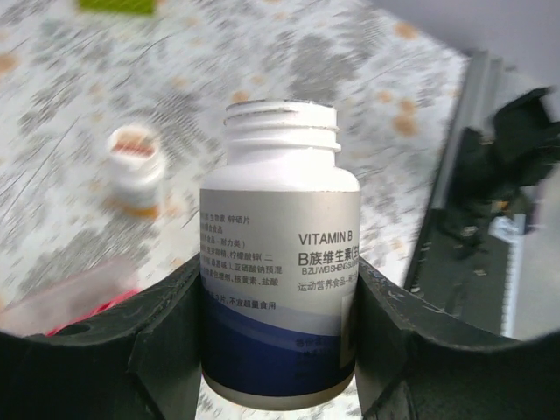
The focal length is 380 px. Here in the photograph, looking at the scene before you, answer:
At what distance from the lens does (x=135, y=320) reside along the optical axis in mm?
80

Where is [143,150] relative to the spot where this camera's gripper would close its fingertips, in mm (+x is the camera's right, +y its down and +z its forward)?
(-109, -68, 154)

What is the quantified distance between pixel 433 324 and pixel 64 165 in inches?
16.34

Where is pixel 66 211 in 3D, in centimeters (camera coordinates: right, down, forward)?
(-21.2, 0.1, 37.4)

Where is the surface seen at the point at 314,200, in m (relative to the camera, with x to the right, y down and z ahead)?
(0.009, -0.002, 0.097)

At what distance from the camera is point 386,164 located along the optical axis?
0.507 meters

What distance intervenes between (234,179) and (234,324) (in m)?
0.039

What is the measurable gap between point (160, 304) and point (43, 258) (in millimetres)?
324

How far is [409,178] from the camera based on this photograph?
1.661 feet

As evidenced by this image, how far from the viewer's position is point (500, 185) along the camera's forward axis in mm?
468

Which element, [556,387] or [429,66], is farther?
[429,66]

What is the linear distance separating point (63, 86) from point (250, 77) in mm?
228

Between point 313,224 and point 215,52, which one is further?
point 215,52

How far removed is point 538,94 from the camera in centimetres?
39.5

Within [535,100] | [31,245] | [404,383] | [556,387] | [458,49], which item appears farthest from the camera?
[458,49]

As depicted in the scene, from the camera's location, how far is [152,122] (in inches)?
17.51

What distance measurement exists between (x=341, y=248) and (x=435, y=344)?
0.145 ft

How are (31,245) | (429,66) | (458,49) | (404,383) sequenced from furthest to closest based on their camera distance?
(458,49) → (429,66) → (31,245) → (404,383)

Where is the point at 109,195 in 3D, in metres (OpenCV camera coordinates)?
(-0.177, -0.015, 0.393)

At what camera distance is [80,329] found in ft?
0.238

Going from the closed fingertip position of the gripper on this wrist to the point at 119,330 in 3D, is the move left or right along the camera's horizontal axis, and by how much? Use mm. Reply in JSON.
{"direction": "left", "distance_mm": 30}

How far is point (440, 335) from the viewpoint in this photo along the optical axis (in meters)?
0.069

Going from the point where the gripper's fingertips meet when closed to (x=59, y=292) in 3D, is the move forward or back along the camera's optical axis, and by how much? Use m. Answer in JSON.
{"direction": "forward", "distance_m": 0.192}

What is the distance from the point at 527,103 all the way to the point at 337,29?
1.059 feet

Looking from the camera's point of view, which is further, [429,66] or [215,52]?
[429,66]

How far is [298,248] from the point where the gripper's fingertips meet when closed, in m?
0.054

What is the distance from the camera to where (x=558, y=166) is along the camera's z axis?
594 mm
